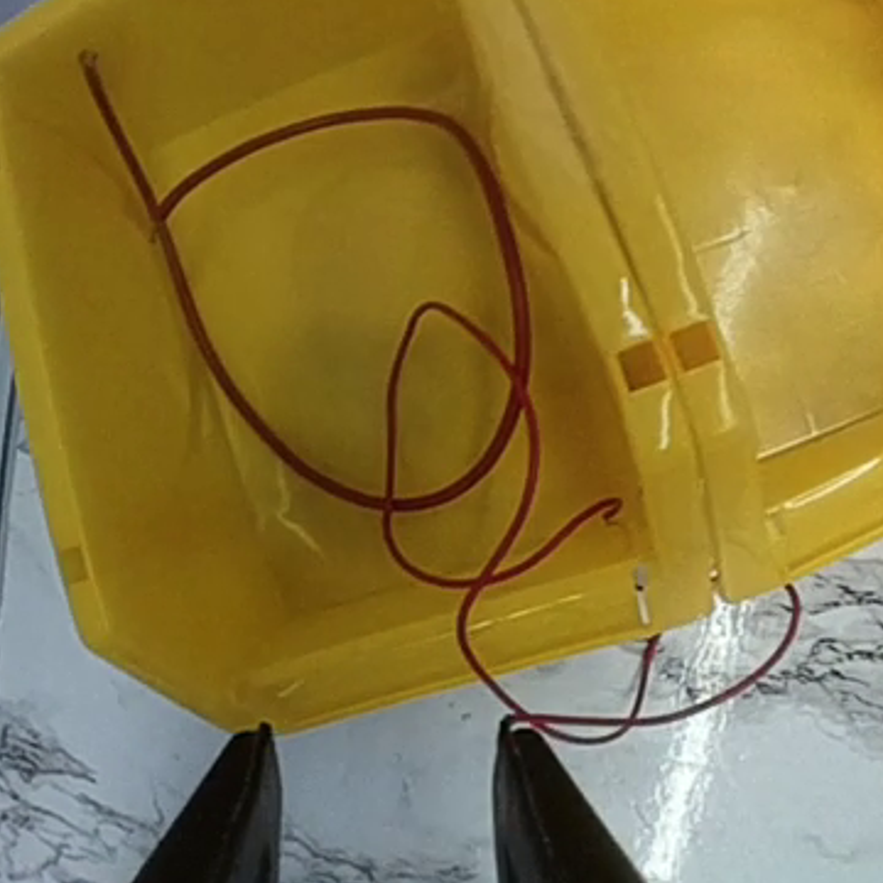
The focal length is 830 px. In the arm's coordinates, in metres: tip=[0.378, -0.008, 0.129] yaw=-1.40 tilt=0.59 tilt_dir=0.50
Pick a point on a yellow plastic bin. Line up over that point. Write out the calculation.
Yellow plastic bin: pixel (835, 20)
Spot straight below the gripper: (464, 629)
Error right in the picture ≈ 0.108 m
Error up in the picture ≈ 0.153 m
Picture right, in the arm's axes = (cos(yaw), sin(yaw)) = (cos(-1.40), sin(-1.40)) = (0.170, -0.985)
Picture up, in the arm's axes = (-sin(yaw), cos(yaw)) = (0.985, 0.170)
Move = error right × picture right + error up × picture up = 0.108 × (0.170, -0.985) + 0.153 × (0.985, 0.170) = (0.169, -0.080) m
New position = tip + move = (0.378, -0.008) + (0.169, -0.080) = (0.547, -0.088) m
Distance to move = √(0.169² + (-0.080)²) = 0.187 m
Lined up before the move (within 0.02 m)? 0.187 ≥ 0.02, so no
